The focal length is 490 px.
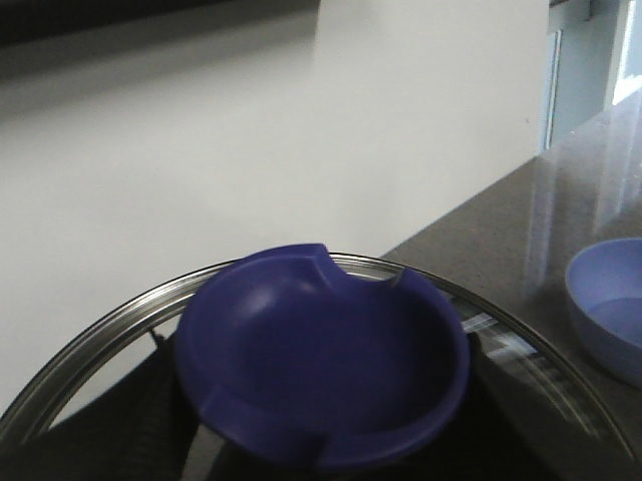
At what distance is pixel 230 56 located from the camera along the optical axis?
0.375 metres

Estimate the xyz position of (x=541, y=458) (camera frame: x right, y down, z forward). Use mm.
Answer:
(34, 37, 78)

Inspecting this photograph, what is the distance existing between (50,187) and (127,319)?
7.73 inches

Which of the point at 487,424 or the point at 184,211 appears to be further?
the point at 184,211

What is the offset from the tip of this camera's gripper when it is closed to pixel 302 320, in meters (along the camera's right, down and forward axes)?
(-0.004, -0.009, 0.002)

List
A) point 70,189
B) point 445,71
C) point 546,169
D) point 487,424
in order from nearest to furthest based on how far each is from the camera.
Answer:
point 487,424 → point 70,189 → point 445,71 → point 546,169

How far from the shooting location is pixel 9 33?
0.228 metres

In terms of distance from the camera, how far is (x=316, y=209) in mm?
485

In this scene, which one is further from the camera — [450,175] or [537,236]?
[450,175]

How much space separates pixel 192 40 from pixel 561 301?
1.315ft

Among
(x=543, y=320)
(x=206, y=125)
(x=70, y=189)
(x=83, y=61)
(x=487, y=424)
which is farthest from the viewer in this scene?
(x=543, y=320)

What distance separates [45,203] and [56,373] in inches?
8.05

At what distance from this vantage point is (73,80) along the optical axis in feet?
1.019

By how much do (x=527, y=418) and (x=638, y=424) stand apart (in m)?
0.359

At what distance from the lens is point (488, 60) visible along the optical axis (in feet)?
1.906

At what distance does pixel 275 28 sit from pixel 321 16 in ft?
0.156

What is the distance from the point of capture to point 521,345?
0.178m

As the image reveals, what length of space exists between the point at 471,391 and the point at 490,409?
11 millimetres

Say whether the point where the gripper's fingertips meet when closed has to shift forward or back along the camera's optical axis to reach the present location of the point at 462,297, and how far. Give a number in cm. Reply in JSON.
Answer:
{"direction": "forward", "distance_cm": 7.7}

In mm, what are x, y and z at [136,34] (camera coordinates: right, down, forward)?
(-121, -122, 326)

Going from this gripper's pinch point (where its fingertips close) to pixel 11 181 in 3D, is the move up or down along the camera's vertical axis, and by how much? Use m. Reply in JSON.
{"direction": "up", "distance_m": 0.057}

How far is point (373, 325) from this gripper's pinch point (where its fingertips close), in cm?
1.5

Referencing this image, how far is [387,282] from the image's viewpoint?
12.3 centimetres

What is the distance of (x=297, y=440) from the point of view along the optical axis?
8.9 cm

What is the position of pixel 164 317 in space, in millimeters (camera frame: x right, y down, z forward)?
(-56, 34, 176)

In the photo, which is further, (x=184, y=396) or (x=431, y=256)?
(x=431, y=256)

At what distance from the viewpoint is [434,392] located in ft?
0.331
